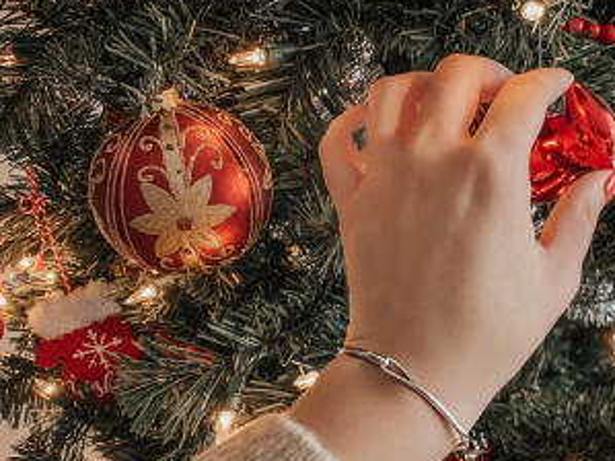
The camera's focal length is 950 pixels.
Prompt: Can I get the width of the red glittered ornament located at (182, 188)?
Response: 0.085m

